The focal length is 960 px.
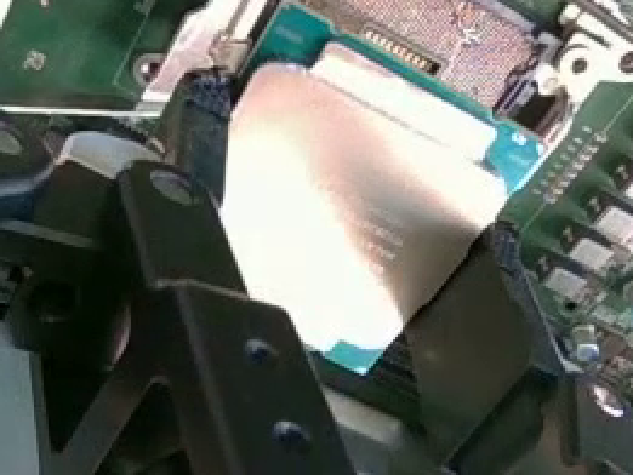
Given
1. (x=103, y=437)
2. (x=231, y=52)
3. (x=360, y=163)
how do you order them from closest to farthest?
(x=103, y=437)
(x=360, y=163)
(x=231, y=52)

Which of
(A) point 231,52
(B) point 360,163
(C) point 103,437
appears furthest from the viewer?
(A) point 231,52

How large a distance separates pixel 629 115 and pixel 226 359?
17.2 cm

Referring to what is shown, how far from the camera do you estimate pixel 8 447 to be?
0.203 m

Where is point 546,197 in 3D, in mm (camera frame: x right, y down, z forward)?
(57, -10, 242)

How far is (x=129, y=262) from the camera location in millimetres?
101

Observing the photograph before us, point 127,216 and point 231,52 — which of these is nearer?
point 127,216

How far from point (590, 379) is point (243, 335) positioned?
5.9cm

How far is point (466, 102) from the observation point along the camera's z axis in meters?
0.146

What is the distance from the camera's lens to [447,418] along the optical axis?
0.140 meters

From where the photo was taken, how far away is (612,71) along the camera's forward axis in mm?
223

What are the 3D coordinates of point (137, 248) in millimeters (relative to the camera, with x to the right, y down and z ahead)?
(-19, 1, 100)

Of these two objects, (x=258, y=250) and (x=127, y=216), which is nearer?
(x=127, y=216)

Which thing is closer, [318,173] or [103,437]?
[103,437]

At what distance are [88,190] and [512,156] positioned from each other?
0.067 metres

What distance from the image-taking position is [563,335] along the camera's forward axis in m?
0.265

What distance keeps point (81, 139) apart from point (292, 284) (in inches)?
1.80

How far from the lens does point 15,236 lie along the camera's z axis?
3.98 inches

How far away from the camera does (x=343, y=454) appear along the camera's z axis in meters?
0.080

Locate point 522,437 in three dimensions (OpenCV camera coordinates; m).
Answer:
(0.027, 0.026, 0.125)

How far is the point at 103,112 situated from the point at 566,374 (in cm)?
14.1

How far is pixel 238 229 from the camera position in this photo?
14.9 cm

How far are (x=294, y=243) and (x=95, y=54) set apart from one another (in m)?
0.097
